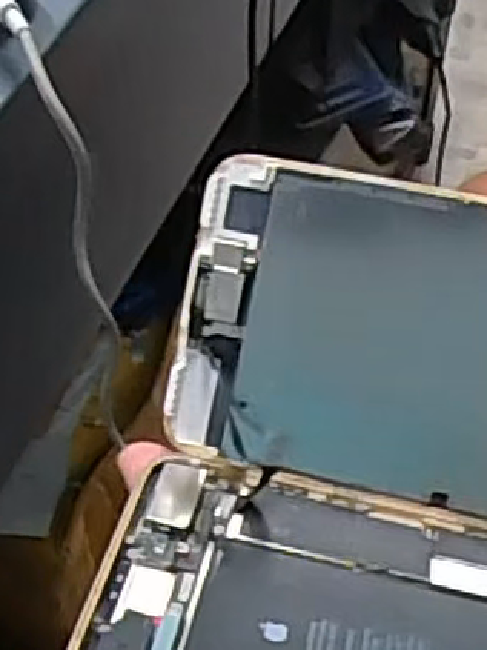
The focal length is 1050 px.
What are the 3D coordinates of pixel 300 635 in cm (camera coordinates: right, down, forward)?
(1.2, 6.5, 21.9)

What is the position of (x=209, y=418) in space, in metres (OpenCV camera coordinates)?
(-0.009, 0.023, 0.259)

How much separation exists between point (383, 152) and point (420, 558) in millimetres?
668

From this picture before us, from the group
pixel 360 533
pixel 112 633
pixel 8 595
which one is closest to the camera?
pixel 112 633

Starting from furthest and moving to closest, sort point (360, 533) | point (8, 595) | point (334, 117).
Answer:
point (334, 117)
point (8, 595)
point (360, 533)

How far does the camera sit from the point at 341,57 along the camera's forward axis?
0.852 m

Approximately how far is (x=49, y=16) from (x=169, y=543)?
188mm

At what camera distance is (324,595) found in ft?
0.752

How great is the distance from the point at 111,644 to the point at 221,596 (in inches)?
1.13

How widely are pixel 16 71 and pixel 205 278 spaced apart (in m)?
0.118

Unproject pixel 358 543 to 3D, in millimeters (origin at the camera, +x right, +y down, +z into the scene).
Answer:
(27, 51, 246)

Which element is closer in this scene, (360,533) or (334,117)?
(360,533)

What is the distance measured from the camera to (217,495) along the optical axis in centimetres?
25.4

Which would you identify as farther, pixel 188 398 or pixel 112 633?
pixel 188 398

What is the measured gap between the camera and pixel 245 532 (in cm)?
24.3

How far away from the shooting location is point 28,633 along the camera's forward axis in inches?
27.65

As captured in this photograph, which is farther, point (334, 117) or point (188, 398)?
point (334, 117)

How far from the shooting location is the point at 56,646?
70.0cm

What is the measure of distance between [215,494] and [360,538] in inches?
1.41

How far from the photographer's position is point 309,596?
22.8 cm

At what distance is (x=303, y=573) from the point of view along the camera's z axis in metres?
0.233

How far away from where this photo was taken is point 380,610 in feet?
0.749
